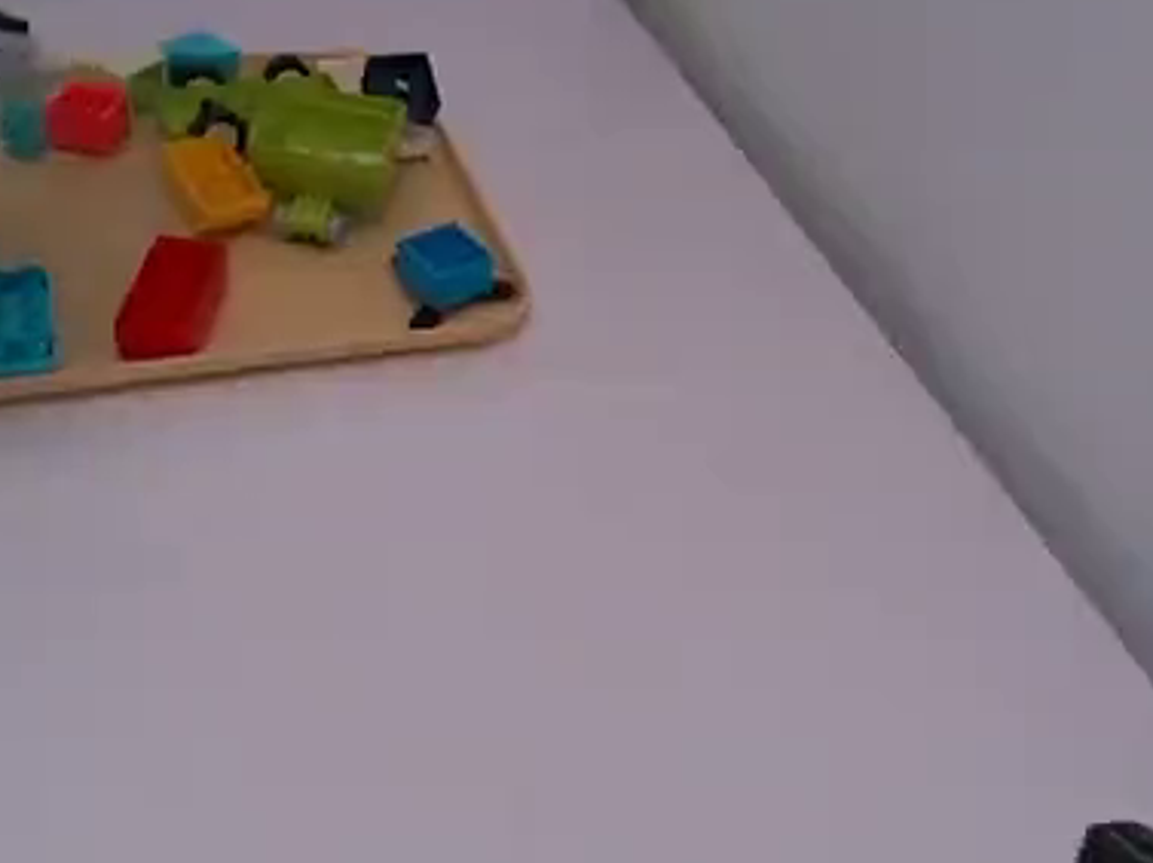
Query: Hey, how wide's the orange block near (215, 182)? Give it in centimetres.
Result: 3.9 cm
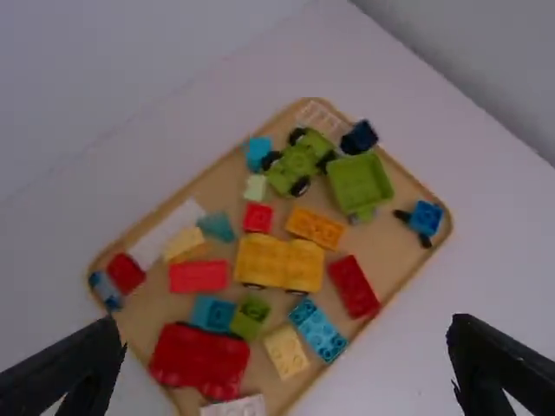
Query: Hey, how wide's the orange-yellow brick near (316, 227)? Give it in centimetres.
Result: 3.3 cm
